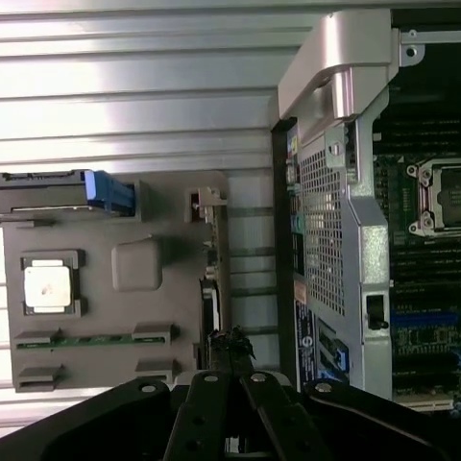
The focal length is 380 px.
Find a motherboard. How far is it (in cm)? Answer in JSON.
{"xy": [447, 160], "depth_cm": 36.0}
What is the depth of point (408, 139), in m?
0.358
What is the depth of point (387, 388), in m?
0.214
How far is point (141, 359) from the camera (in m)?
0.374
